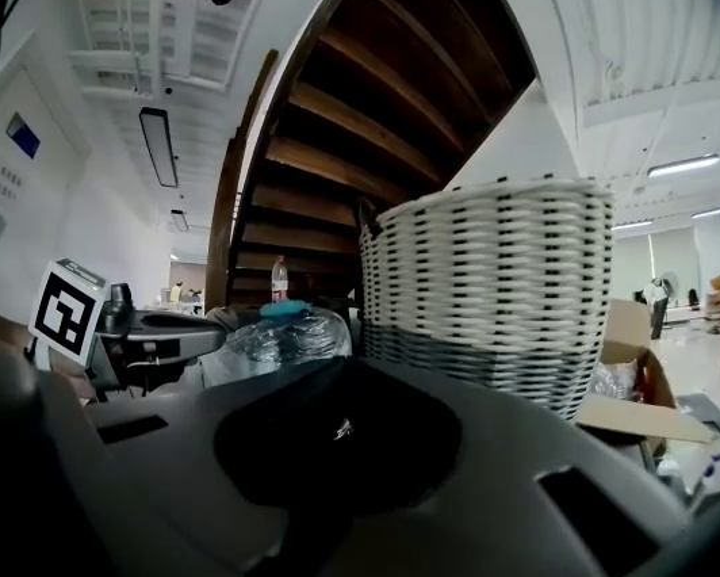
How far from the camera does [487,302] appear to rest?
0.546ft

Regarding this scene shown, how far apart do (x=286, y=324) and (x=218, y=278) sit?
3.266 feet

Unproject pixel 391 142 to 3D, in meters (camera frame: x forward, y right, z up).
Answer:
(1.011, 0.199, 0.840)

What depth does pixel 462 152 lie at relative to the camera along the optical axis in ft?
3.939

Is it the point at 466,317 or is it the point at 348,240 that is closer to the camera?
the point at 466,317

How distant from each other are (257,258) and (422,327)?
4.888ft

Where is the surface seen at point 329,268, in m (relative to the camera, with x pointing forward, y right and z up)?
(1.850, -0.279, 0.178)

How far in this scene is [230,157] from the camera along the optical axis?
120.9cm

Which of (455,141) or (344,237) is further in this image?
(344,237)

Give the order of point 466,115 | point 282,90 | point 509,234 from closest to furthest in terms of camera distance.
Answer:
point 509,234
point 282,90
point 466,115

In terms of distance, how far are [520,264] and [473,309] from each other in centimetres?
5.6

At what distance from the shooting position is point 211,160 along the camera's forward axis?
6.042ft

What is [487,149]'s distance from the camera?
3.704 feet

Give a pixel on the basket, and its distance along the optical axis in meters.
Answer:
(485, 285), 0.165 meters

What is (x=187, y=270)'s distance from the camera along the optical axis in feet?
15.346

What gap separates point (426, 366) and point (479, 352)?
0.193ft

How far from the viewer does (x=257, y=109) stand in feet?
2.819

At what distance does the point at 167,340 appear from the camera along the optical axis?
0.143 metres
